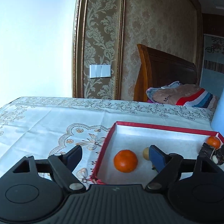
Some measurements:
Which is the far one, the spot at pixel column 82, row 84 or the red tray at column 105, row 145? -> the spot at pixel column 82, row 84
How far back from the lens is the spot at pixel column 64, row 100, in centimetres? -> 58.1 cm
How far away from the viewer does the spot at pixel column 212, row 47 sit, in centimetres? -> 243.6 cm
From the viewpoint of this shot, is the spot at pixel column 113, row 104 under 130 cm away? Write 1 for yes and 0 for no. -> 1
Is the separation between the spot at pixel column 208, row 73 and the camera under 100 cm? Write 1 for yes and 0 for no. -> 0
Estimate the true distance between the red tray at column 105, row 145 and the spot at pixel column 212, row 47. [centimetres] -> 383.9 cm
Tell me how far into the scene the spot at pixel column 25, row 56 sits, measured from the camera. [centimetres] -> 61.9 cm
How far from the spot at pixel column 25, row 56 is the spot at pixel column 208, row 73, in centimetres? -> 379.8 cm
